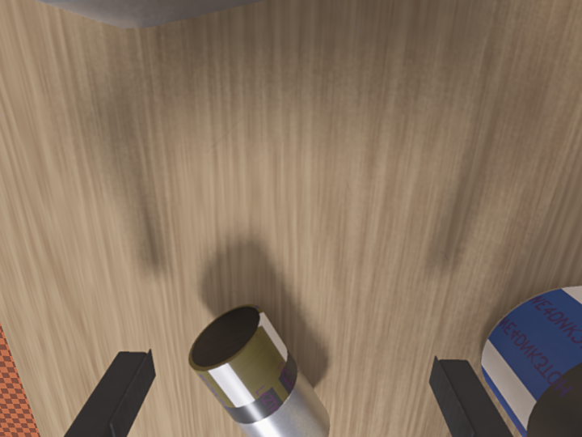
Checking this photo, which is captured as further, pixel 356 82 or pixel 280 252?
pixel 280 252

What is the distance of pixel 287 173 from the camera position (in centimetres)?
12.5

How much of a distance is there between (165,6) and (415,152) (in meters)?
0.090

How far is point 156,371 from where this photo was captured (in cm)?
15.9

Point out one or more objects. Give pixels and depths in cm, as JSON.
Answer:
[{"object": "battery", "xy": [257, 377], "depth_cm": 12.1}]

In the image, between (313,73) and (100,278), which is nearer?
(313,73)

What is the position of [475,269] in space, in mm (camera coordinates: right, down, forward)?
(76, 21, 140)

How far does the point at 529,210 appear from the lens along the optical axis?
130 millimetres

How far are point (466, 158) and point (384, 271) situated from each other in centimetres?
5.3

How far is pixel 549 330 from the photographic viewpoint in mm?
125

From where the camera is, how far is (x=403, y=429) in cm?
17.4

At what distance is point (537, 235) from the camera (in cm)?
13.4

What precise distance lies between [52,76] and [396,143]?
11.8 cm

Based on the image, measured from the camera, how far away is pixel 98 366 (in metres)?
0.158

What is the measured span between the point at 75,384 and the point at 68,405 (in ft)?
0.050

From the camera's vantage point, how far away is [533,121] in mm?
118

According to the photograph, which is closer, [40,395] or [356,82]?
[356,82]

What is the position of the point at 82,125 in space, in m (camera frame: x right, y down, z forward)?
(-0.072, -0.032, 0.118)
